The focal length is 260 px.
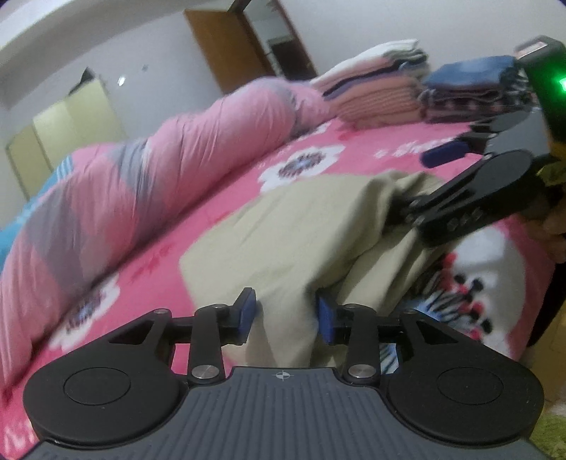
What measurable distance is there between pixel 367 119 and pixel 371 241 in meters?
0.644

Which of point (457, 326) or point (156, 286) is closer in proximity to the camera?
point (457, 326)

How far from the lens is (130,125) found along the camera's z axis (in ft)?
6.629

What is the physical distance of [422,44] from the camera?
1.112 metres

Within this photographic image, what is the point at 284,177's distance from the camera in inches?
22.70

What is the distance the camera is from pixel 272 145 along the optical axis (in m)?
0.841

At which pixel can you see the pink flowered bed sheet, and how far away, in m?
(212,212), 0.588 m

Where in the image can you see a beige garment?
[283,230]

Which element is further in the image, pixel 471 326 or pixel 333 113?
pixel 333 113

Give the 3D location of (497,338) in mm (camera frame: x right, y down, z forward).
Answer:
(122, 61, 105)

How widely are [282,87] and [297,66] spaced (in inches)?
75.36

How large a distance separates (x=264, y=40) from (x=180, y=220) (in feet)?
9.448

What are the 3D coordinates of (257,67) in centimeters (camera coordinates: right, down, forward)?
(-28.7, -177.4, 243.1)

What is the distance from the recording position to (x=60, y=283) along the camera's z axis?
16.06 inches

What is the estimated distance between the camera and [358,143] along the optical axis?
1.870 ft

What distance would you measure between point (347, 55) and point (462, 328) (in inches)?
81.17

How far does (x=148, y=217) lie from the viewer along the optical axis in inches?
22.98

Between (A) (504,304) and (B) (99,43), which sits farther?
(B) (99,43)

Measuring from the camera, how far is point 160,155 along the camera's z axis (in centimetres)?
58.5
